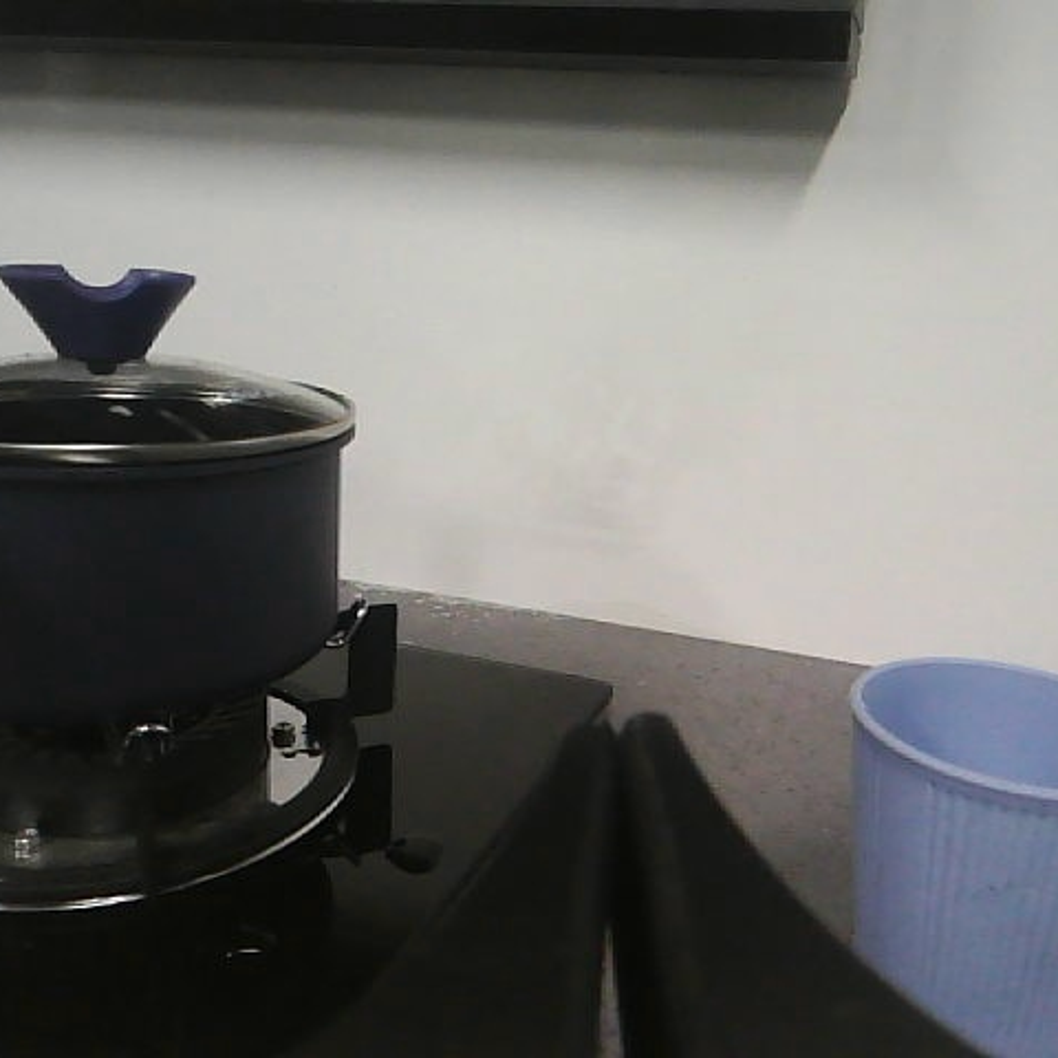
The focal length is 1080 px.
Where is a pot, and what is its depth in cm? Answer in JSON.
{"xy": [126, 516], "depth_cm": 31.1}
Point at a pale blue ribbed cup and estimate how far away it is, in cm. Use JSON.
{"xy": [1012, 787], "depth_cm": 24.2}
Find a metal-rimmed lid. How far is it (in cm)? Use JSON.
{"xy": [93, 402], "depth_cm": 37.4}
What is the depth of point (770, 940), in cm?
7.3
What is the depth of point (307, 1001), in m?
0.303
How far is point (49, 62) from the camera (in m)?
0.651
